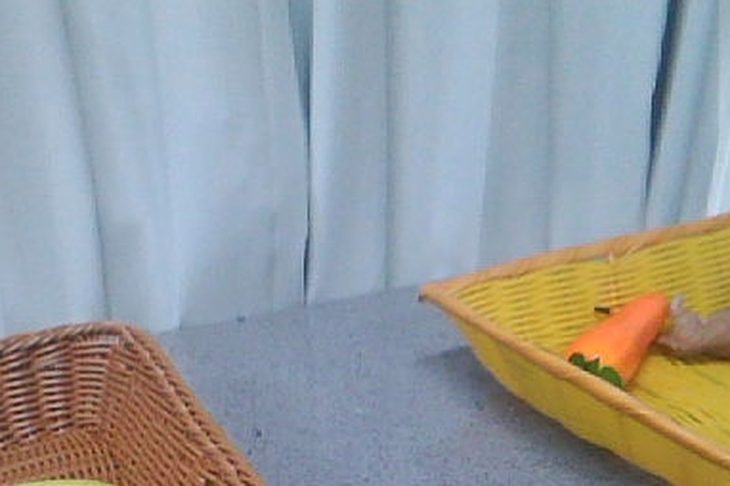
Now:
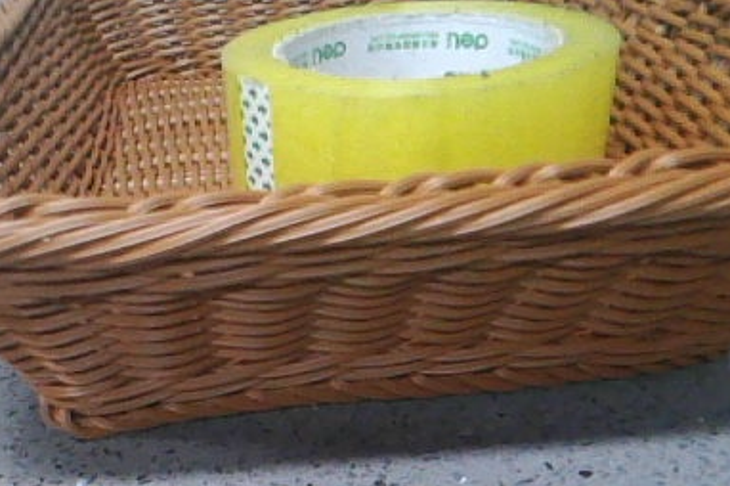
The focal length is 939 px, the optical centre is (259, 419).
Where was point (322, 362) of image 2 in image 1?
out of view
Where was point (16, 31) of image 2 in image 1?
out of view
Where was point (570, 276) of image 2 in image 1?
out of view
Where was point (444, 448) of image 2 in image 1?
out of view
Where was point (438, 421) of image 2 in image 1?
out of view
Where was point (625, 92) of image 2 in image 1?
out of view
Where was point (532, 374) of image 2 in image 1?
out of view
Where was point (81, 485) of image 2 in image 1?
out of view
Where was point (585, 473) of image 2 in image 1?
out of view
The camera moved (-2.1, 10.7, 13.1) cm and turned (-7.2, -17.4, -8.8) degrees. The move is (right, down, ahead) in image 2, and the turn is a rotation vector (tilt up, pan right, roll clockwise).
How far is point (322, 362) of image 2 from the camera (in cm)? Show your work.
Same point in image 1: out of view, so can't triangulate
Estimated depth ≈ 21.7 cm
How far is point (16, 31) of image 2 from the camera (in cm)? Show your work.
Same point in image 1: out of view, so can't triangulate
Estimated depth ≈ 33.9 cm
